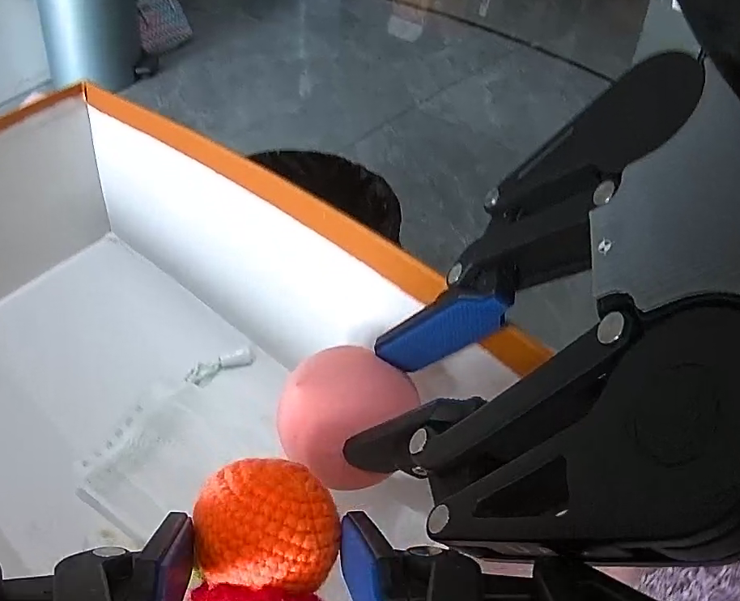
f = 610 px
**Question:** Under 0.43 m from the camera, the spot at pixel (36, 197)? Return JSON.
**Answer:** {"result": true}

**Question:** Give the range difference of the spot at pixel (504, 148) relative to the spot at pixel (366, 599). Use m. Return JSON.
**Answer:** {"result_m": 1.219}

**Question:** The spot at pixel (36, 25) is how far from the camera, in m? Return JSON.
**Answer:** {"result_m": 1.244}

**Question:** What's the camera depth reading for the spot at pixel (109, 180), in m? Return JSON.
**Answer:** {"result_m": 0.317}

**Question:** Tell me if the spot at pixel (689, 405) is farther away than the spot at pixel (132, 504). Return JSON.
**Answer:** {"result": false}

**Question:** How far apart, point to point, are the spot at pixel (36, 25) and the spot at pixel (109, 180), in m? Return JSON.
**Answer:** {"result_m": 1.308}

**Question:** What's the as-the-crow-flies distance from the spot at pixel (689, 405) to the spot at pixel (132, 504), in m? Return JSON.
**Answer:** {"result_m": 0.216}

